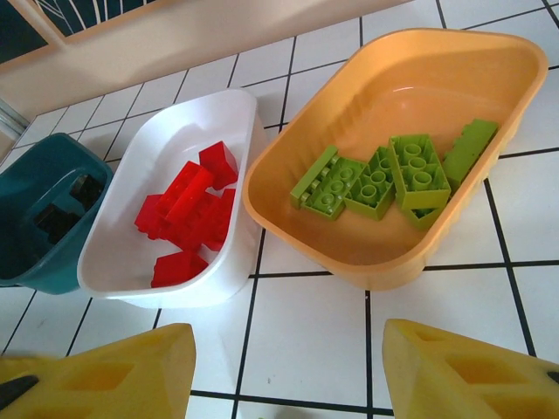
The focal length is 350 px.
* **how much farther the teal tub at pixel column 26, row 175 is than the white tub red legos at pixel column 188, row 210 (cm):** 15.4
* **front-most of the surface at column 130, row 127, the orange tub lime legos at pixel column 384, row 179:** orange tub lime legos at pixel column 384, row 179
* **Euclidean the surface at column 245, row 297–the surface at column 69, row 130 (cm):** 54.4
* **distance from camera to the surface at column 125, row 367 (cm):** 6.9
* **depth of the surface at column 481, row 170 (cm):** 22.1
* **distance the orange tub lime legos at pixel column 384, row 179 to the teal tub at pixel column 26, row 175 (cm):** 50.5
